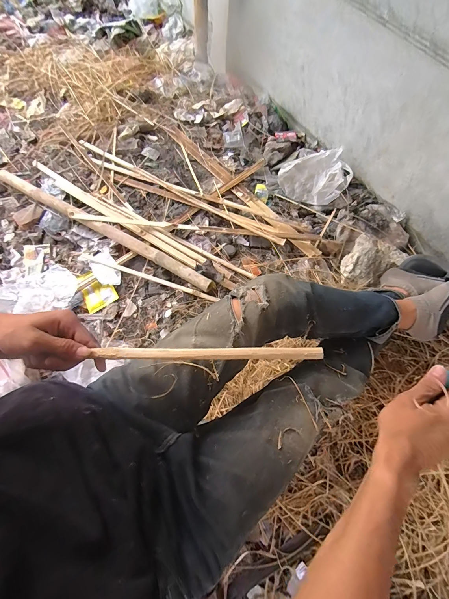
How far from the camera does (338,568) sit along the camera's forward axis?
29.0 cm

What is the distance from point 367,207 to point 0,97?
1.563 meters

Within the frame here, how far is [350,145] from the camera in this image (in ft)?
3.239

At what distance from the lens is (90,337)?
1.209ft

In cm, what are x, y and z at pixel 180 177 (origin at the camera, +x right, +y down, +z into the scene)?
(-17.5, -47.9, 107.1)

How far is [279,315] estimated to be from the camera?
55.4 centimetres

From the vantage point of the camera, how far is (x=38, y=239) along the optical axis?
938 mm

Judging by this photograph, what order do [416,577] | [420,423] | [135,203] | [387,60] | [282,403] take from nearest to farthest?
[420,423] → [282,403] → [416,577] → [387,60] → [135,203]

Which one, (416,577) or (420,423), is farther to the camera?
(416,577)

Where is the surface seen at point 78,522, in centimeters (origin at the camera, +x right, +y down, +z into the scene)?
(-17.5, 26.7, 32.6)

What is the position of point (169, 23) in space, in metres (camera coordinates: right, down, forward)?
(-0.291, -1.465, 1.441)

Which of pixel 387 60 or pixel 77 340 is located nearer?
pixel 77 340

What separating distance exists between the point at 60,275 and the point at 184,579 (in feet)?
2.828

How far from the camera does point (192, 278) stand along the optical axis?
86.1cm

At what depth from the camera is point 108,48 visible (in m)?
1.330

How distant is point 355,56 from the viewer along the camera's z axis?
0.840 meters

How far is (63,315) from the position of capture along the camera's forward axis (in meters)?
0.359

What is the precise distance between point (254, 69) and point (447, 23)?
81.7cm

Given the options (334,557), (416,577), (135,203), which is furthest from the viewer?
(135,203)

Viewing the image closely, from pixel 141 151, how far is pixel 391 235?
1.009 meters

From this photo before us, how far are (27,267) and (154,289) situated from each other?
441 millimetres

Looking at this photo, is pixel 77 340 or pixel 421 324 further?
pixel 421 324

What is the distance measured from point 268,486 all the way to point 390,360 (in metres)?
0.558
